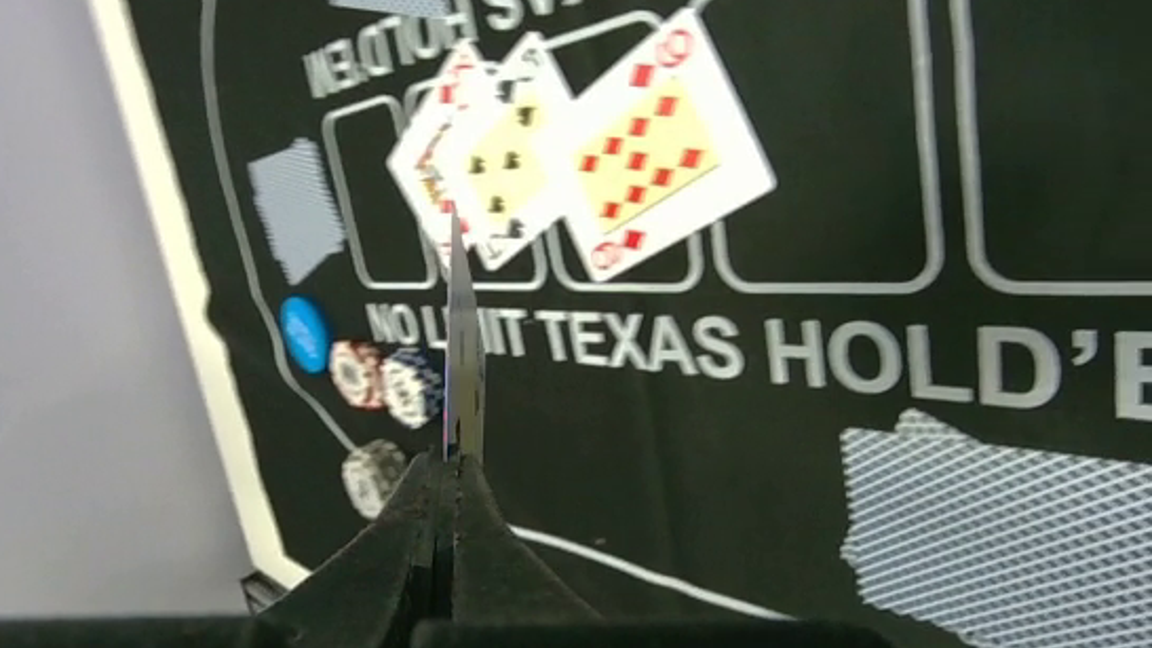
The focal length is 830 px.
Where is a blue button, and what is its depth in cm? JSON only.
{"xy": [300, 319], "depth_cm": 52.6}
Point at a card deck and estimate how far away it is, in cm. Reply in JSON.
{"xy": [667, 155], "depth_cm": 27.7}
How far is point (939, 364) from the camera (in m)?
0.229
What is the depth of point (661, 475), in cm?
32.8
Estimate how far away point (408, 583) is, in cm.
8.9
